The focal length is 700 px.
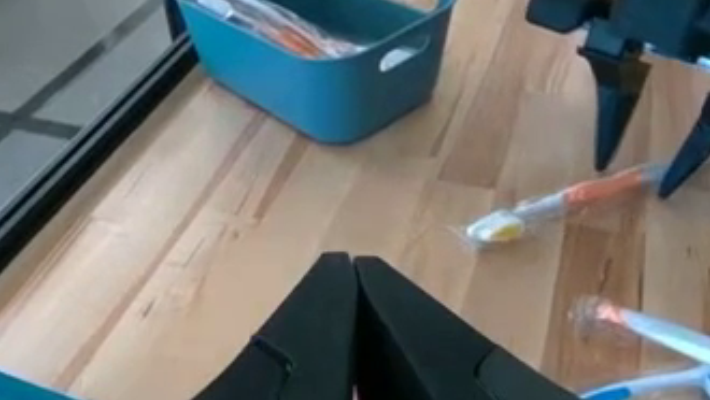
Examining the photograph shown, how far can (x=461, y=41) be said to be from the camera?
1.981ft

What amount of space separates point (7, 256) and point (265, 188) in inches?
6.76

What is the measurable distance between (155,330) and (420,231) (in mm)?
166

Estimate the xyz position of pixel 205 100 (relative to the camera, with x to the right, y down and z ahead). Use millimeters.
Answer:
(-122, -81, 556)

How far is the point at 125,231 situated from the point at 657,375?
313 mm

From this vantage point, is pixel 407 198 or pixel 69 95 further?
pixel 69 95

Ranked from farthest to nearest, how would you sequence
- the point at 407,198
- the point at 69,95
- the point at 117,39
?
the point at 117,39 → the point at 69,95 → the point at 407,198

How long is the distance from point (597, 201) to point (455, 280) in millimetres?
111

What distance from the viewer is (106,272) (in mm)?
416

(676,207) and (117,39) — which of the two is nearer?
(676,207)

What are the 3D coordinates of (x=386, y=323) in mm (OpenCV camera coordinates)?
(3, 14, 81)

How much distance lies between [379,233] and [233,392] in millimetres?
366

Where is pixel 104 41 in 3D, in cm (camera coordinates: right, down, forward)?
(-94.7, -59.6, 253.1)

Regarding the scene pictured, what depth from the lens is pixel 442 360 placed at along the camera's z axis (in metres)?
0.072

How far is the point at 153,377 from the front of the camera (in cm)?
35.5

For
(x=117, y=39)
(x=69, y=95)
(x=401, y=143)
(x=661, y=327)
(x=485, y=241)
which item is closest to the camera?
(x=661, y=327)

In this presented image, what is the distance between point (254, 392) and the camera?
0.209 ft

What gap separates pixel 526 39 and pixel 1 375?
48.0 cm

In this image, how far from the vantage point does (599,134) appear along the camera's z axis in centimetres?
44.8

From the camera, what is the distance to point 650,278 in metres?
0.392

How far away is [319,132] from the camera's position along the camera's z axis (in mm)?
490

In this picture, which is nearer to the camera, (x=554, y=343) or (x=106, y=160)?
(x=554, y=343)

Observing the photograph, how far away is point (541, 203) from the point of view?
43.3 cm
